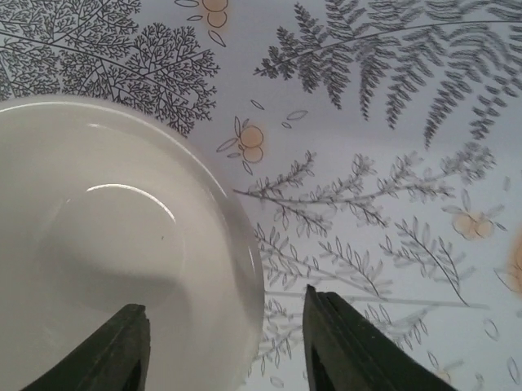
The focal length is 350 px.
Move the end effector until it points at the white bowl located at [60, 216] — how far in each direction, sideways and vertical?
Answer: Left 0.067 m / up 0.004 m.
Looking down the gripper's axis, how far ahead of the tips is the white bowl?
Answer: About 0.052 m.
